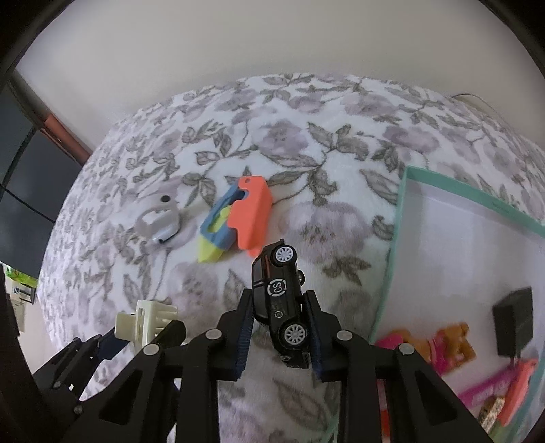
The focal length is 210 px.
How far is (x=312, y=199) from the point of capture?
185mm

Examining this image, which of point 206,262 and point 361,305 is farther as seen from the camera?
point 206,262

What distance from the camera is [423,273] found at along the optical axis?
0.13 meters

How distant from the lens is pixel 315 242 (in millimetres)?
170

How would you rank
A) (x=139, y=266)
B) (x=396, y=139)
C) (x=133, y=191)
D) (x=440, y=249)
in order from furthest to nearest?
(x=133, y=191)
(x=139, y=266)
(x=396, y=139)
(x=440, y=249)

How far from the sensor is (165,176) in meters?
0.26

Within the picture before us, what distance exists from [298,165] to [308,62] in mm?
261

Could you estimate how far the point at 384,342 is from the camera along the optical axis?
0.345 feet

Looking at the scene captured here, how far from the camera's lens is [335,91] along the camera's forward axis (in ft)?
0.79

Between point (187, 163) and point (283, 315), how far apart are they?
0.24 m

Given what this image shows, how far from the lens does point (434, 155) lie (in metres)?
0.17

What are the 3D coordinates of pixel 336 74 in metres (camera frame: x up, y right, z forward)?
(0.280, 0.101, 0.262)

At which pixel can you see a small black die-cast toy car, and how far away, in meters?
[281, 300], 0.102 meters

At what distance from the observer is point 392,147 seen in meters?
0.18

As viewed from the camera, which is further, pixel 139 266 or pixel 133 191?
pixel 133 191

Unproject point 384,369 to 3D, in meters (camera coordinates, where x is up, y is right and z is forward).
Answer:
(-0.050, 0.042, 0.063)

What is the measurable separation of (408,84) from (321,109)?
0.18 meters

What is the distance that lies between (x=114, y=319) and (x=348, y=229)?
11.36 inches
